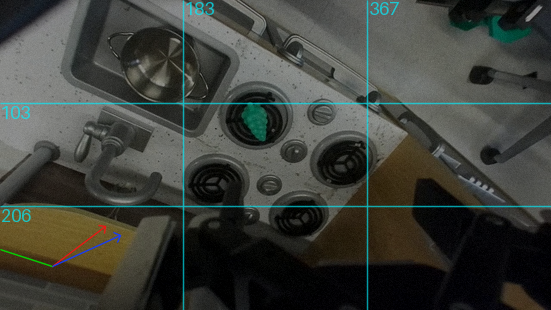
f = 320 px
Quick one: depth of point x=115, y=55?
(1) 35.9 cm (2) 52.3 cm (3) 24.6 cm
2
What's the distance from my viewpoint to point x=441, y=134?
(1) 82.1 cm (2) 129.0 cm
2
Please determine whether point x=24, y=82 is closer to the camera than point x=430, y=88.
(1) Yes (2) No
1
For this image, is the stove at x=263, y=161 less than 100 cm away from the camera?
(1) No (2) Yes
2
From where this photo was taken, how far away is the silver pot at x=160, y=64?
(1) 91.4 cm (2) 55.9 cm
2
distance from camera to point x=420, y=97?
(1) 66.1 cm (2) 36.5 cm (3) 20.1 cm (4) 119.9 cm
4
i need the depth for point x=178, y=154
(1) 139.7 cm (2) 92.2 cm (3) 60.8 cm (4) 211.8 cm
3
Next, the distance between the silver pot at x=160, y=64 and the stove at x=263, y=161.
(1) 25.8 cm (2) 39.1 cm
1
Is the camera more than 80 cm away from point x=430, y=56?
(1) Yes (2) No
1
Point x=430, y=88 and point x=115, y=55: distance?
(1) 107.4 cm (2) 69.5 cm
1
